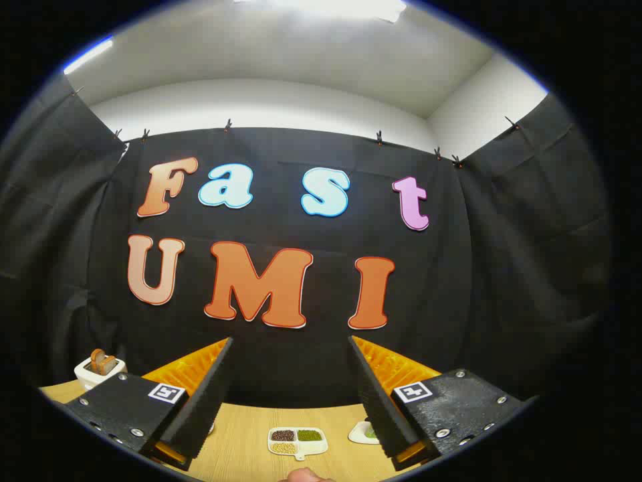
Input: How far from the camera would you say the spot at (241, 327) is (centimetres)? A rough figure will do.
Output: 66 cm
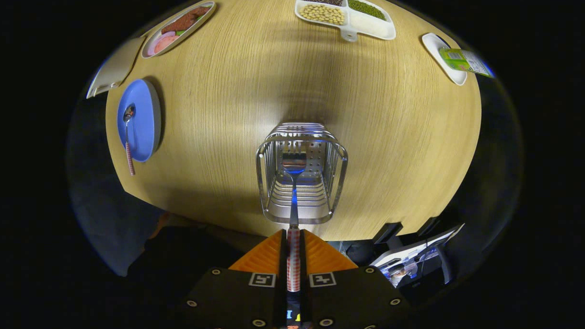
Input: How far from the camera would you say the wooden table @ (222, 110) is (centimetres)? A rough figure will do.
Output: 20 cm
